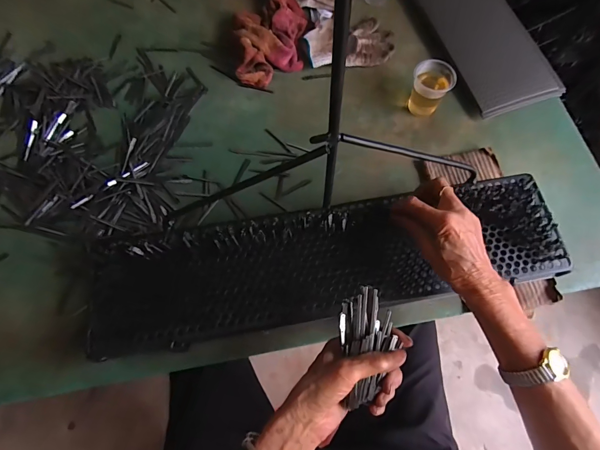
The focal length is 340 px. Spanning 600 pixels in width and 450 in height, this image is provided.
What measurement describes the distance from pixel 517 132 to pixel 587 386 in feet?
2.873

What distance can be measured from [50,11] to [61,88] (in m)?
0.205

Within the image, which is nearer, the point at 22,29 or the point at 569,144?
the point at 569,144

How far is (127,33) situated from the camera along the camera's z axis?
65.6 cm

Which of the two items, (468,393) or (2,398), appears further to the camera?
(468,393)

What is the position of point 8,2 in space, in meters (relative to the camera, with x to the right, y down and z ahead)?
(-0.553, -0.423, 0.667)

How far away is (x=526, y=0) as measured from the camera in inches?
40.43

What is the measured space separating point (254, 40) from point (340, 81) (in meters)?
0.443

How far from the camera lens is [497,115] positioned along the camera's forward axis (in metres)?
0.581

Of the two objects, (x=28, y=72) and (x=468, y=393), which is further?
(x=468, y=393)

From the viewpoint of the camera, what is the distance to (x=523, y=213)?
1.429 feet

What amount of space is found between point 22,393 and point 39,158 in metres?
0.342

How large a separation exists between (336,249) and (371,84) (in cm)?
35.4

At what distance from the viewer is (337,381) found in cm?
32.3

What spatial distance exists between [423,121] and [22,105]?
2.218ft

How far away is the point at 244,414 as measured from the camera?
0.531 metres

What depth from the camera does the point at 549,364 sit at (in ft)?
1.036

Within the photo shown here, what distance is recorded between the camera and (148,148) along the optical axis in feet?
1.863

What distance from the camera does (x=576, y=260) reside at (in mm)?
520

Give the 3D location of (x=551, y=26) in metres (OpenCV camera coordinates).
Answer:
(0.749, -0.589, 0.970)

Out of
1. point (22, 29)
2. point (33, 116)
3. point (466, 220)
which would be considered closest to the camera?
point (466, 220)

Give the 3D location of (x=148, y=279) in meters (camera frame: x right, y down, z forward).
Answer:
(-0.188, 0.068, 0.429)

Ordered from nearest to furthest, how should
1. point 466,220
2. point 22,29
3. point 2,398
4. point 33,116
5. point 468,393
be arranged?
point 466,220, point 2,398, point 33,116, point 22,29, point 468,393
